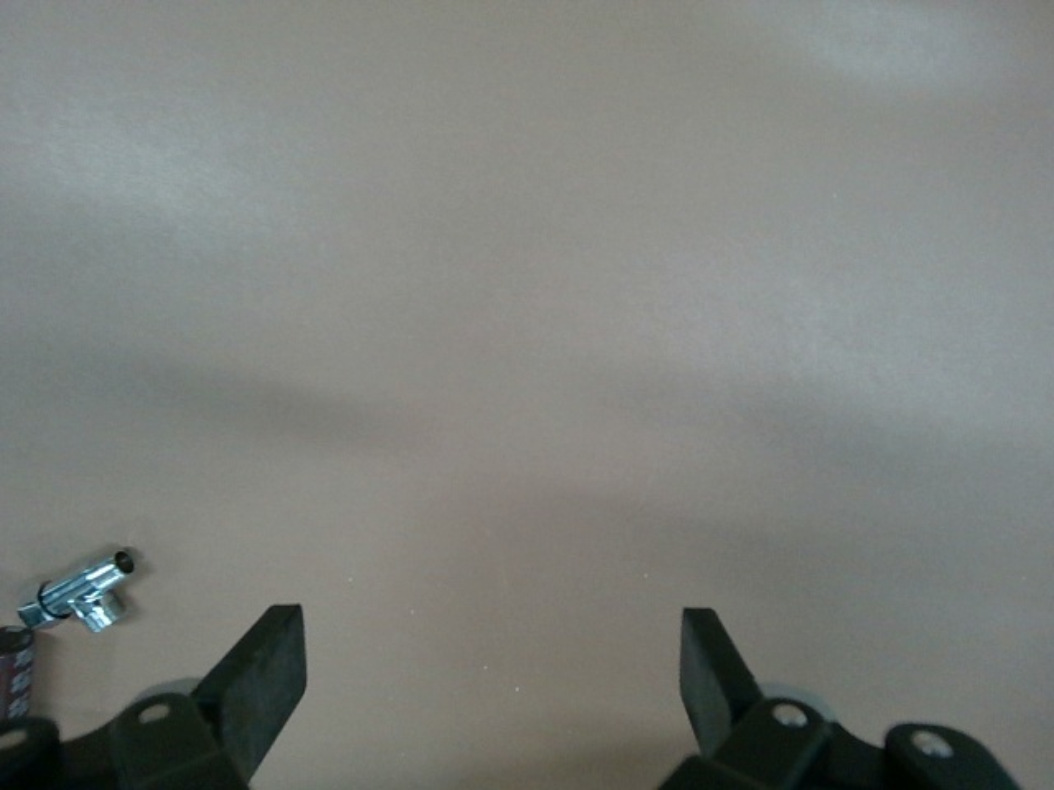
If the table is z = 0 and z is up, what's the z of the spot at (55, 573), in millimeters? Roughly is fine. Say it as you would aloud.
Zero millimetres.
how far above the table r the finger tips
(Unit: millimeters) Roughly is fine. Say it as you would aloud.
Two hundred eighteen millimetres.
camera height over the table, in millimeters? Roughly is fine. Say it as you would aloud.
Three hundred seventy millimetres.
